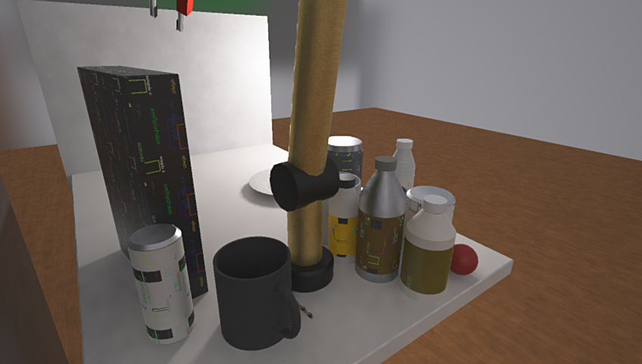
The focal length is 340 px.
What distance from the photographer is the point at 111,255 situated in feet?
1.819

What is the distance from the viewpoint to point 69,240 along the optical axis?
1997 millimetres

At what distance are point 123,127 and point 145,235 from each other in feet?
0.403

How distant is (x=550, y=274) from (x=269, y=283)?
191.0 cm

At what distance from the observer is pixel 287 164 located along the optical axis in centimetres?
41.9

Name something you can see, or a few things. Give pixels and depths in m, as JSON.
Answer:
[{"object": "ball", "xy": [463, 259], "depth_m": 0.493}, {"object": "box", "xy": [145, 155], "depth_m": 0.365}, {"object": "bottle", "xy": [344, 221], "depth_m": 0.508}]

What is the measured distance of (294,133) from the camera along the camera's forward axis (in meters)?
0.405

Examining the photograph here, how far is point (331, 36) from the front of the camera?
34.9 centimetres

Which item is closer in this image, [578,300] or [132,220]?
[132,220]

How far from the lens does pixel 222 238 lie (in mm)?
607

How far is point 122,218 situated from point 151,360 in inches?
8.73

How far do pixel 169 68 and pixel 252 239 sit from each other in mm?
740

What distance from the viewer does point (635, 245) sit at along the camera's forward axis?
202.9cm

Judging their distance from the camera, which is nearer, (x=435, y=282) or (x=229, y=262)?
(x=229, y=262)

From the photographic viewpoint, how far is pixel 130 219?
1.522 feet

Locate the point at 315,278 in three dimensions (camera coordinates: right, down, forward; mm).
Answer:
(-8, 134, 465)

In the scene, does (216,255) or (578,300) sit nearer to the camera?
(216,255)

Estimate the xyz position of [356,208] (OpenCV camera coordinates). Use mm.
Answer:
(54, 39, 507)
